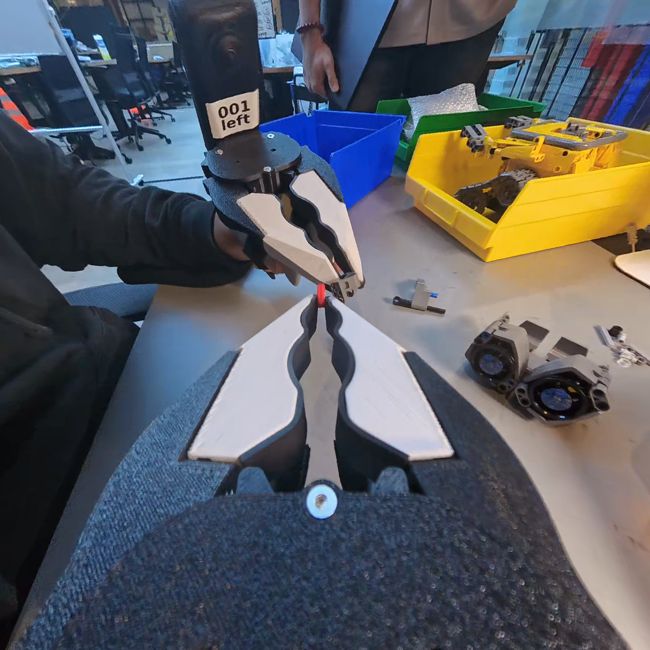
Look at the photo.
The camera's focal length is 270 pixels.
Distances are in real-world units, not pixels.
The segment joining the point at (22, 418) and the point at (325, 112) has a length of 681 millimeters.
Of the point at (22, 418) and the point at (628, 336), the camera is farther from the point at (628, 336).
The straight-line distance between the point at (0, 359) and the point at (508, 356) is 330 millimeters.
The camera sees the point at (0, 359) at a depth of 164 millimeters.
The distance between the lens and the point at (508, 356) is 198 millimeters.
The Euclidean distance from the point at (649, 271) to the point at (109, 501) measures 508 millimeters.
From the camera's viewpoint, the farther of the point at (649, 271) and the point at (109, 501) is the point at (649, 271).
